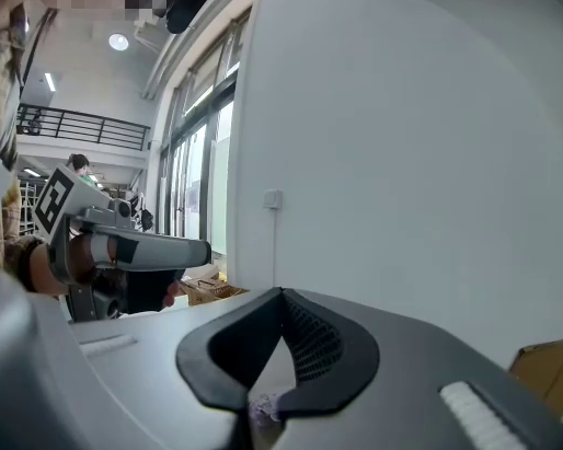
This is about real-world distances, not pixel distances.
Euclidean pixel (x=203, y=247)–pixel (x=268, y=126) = 82.2 cm
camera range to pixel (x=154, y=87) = 318.0 cm
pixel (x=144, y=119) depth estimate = 362.8 cm
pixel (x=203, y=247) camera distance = 13.6 cm
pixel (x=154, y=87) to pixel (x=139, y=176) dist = 273.3 cm
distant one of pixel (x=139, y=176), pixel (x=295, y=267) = pixel (x=139, y=176)
